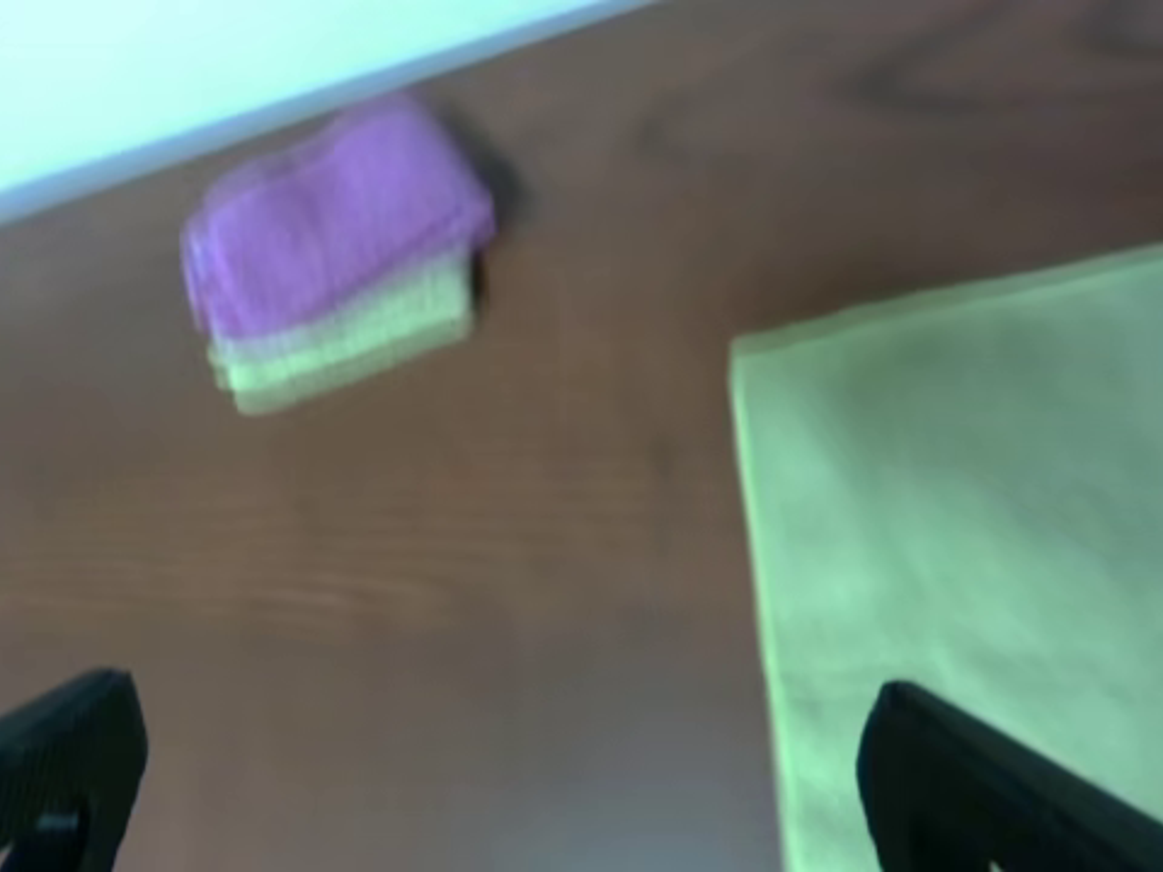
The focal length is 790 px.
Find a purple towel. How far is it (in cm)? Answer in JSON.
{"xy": [340, 209], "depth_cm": 39.9}
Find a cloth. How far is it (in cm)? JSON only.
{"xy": [410, 316], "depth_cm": 42.8}
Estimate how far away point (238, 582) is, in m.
0.434
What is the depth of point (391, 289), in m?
0.411
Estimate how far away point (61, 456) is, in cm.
52.7
